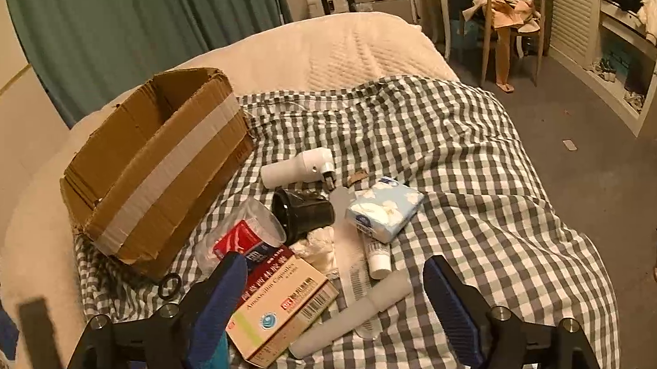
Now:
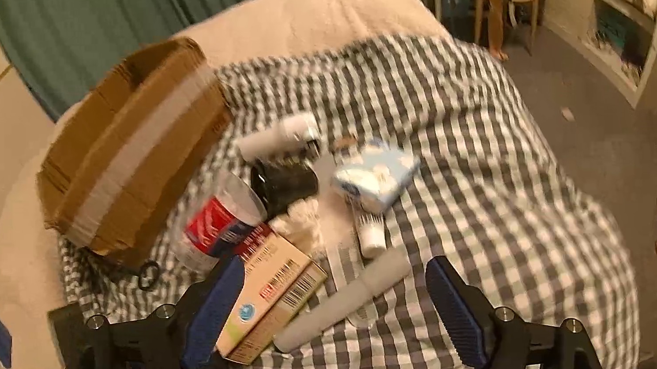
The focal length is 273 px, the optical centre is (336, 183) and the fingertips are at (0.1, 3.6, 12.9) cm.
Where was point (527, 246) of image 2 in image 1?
[512, 271]
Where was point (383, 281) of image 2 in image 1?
[388, 299]
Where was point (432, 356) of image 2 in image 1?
[427, 364]
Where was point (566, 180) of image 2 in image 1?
[554, 215]
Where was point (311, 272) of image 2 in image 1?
[326, 289]
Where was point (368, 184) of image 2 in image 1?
[378, 217]
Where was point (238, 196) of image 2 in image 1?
[261, 220]
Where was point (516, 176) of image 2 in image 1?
[508, 211]
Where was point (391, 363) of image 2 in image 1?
out of view
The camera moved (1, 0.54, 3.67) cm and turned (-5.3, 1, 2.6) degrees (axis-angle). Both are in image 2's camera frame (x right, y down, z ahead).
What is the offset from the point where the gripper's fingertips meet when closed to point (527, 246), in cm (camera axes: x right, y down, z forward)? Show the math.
Match in image 1: (512, 271)
Lens distortion: large, but it has little effect on this depth
With the camera's turn undone = (512, 271) rotated by (5.3, -1, -2.6) degrees = (504, 235)
Disparity in x = 504 − 527 = -23 px
Pixels from centre = 504 − 336 = 168 px
Depth = (focal length × move right − pixels from centre × move ahead) ÷ disparity = (273 × 1 − 168 × 3.67) ÷ (-23) = (273 − 616.56) ÷ (-23) = -343.56 ÷ (-23) = 14.9 cm
Right of the camera ≈ 13.0 cm
Down from the camera ≈ 4.3 cm
From the fingertips = (right, down, depth) − fingertips = (13.0, 4.3, 14.9) − (0.1, 3.6, 12.9) = (12.9, 0.7, 2.0) cm
If I closed now, would that point be between the fingertips? no
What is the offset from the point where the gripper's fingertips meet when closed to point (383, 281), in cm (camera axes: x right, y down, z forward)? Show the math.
Match in image 1: (388, 299)
Lens distortion: too large to triangulate
Depth ≈ 19.4 cm
Right of the camera ≈ 3.6 cm
Down from the camera ≈ 7.4 cm
From the fingertips = (right, down, depth) − fingertips = (3.6, 7.4, 19.4) − (0.1, 3.6, 12.9) = (3.5, 3.8, 6.5) cm
If I closed now, would that point be between the fingertips? no
